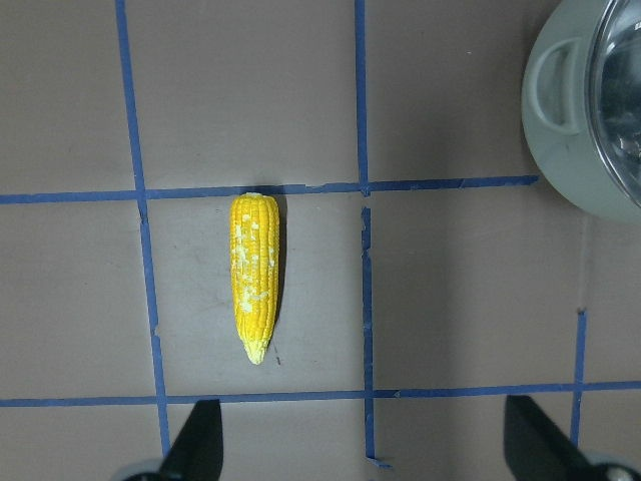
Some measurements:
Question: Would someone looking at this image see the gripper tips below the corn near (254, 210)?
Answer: yes

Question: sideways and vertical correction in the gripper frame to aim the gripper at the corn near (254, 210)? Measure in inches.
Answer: 3.2 in to the left, 2.1 in up

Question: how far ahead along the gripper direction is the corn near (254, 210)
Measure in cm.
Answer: approx. 29.9 cm

